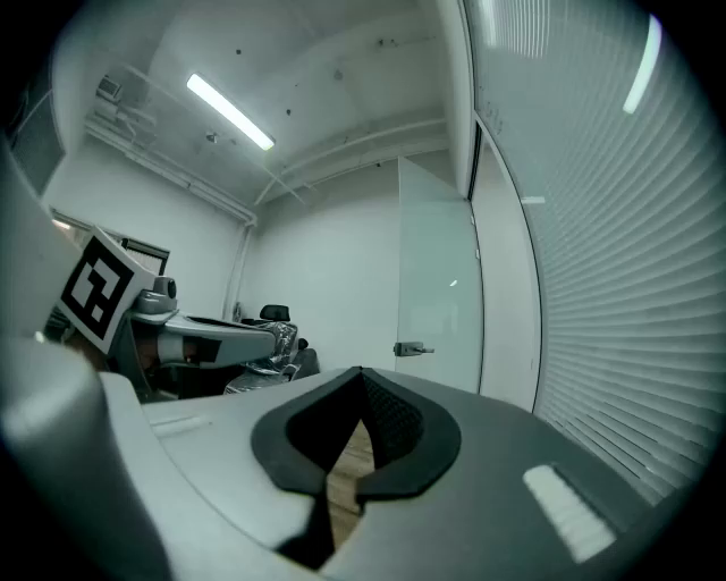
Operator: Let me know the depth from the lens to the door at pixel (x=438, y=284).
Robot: The z-distance from the camera to the door at pixel (x=438, y=284) is 0.99 meters.
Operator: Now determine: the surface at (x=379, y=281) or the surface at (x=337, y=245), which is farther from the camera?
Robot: Of the surface at (x=379, y=281) and the surface at (x=337, y=245), the camera is farther from the surface at (x=337, y=245).
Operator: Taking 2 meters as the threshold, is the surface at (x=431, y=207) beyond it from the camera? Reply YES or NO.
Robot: NO
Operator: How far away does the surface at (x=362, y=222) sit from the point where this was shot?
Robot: The surface at (x=362, y=222) lies at roughly 2.08 meters from the camera.
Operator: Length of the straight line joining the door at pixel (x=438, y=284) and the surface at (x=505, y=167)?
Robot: The real-world distance between the door at pixel (x=438, y=284) and the surface at (x=505, y=167) is approximately 0.70 meters.
